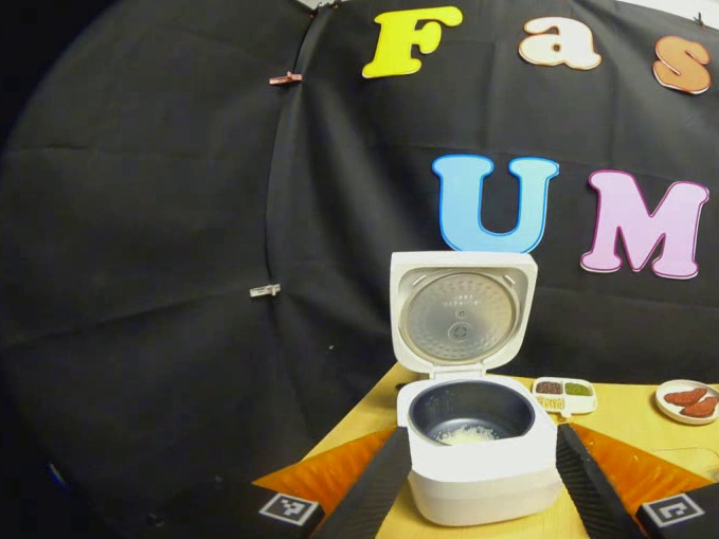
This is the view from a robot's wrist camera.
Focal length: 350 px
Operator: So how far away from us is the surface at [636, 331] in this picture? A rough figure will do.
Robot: 26 in
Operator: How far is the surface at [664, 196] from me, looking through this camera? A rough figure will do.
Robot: 23 in
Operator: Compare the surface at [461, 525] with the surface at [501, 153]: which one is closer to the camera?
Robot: the surface at [461, 525]
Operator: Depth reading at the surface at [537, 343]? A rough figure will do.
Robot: 32 in
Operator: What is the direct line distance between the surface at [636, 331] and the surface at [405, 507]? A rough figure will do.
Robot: 30 in
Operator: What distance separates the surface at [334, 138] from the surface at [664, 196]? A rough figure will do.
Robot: 37 in
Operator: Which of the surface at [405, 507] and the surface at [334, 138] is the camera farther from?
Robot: the surface at [334, 138]
